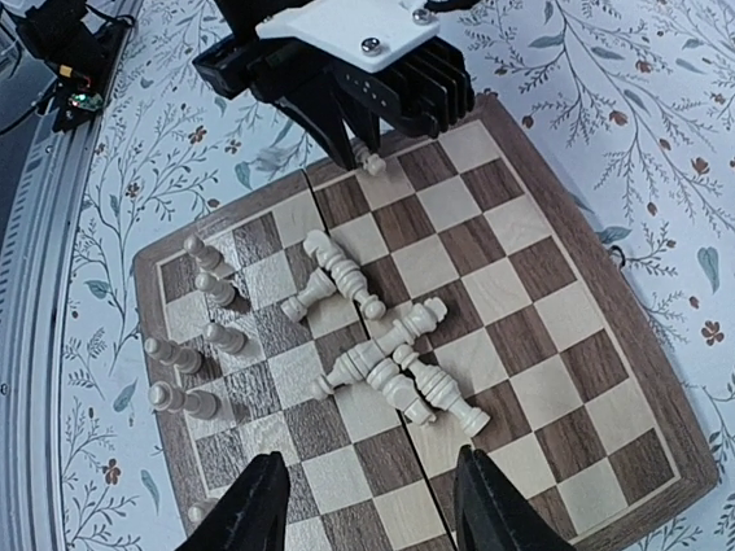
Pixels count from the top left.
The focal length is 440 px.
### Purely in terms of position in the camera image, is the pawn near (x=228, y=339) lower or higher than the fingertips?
Higher

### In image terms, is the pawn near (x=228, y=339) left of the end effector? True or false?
True

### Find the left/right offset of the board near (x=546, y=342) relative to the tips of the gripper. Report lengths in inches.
3.7 inches to the right

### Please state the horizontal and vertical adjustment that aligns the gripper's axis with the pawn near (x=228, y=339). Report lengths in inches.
3.0 inches to the left, 2.4 inches down

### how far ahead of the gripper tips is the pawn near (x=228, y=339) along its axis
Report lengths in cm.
13.0 centimetres

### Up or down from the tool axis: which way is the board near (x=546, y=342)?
Down

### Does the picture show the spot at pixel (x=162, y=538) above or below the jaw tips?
Below

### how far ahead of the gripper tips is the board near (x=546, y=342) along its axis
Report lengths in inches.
4.3 inches

